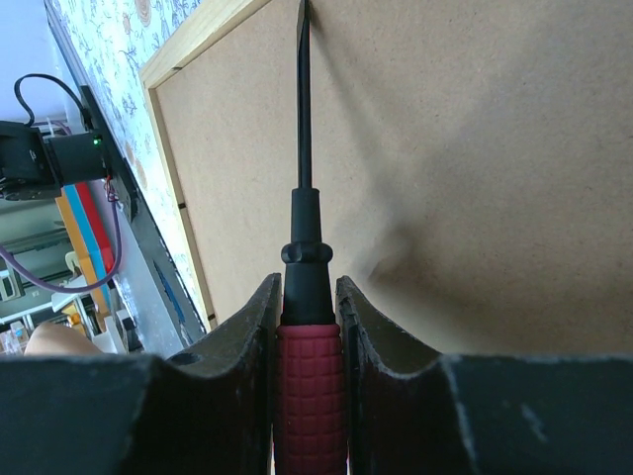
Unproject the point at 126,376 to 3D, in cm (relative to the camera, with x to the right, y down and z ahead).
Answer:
(-1.6, 1.2, 3.3)

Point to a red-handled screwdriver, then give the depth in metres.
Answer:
[309,376], 0.105 metres

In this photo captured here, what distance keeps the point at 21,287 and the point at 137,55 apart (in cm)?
413.7

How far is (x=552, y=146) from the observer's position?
0.280ft

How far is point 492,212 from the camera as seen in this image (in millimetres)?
101

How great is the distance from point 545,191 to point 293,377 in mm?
78

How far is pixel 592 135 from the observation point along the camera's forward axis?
79mm

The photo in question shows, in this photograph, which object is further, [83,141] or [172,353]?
[172,353]

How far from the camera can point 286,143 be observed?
0.554ft

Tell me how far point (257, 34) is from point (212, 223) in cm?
14.1

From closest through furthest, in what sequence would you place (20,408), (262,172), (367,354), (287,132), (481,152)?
1. (20,408)
2. (367,354)
3. (481,152)
4. (287,132)
5. (262,172)

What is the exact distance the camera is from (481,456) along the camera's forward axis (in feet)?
0.109

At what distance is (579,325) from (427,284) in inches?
1.75

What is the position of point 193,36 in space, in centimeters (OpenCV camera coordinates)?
(-6.2, -10.4, 19.7)

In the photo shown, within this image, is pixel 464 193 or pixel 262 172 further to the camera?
pixel 262 172

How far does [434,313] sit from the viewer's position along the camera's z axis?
12.9cm

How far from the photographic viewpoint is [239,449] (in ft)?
0.218

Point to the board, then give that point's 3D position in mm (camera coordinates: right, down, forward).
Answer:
(475,178), at (43, -16, 103)

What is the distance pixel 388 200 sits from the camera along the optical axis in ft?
0.428
